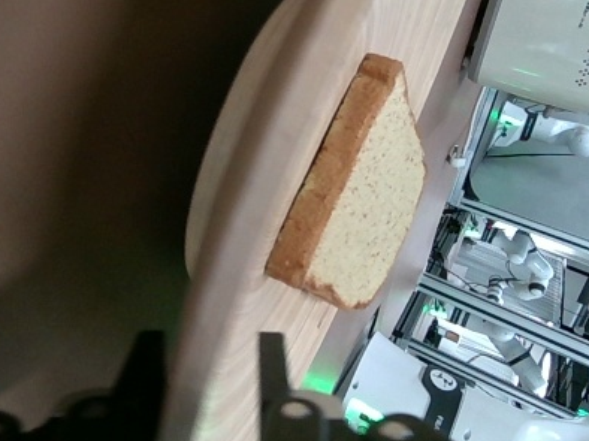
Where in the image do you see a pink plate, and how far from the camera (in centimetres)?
This image doesn't seem to have a pink plate in it.

